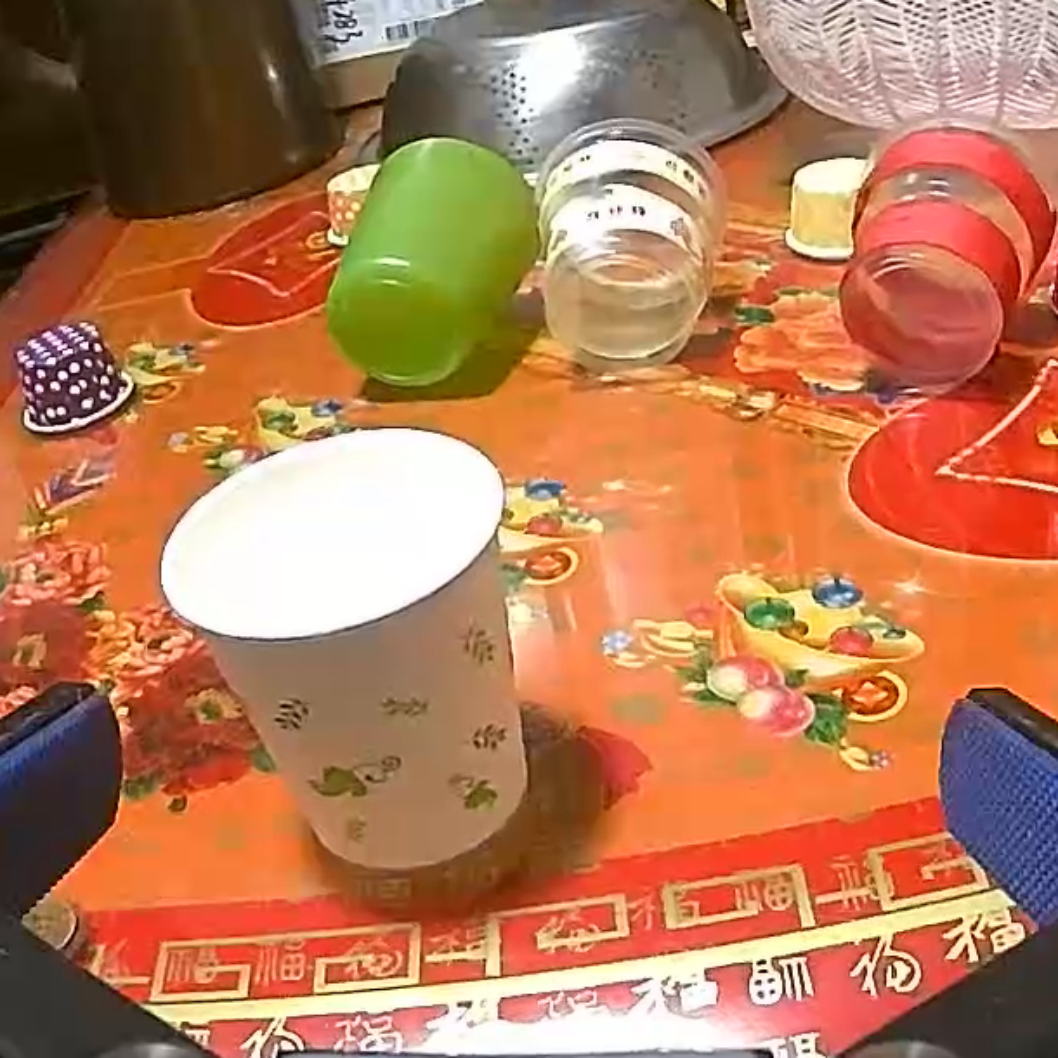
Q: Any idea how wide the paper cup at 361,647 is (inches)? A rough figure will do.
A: 2 in
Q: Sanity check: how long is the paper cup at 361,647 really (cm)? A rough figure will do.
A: 9 cm
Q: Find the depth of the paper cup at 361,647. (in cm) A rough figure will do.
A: 22 cm
